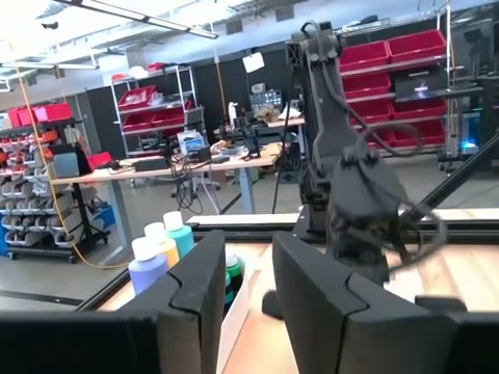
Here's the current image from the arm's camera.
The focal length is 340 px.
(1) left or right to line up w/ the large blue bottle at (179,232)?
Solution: left
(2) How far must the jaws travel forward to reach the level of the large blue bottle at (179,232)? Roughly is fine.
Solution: ~14 inches
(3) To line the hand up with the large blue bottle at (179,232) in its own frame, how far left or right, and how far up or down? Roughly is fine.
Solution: 3 inches left; 7 inches down
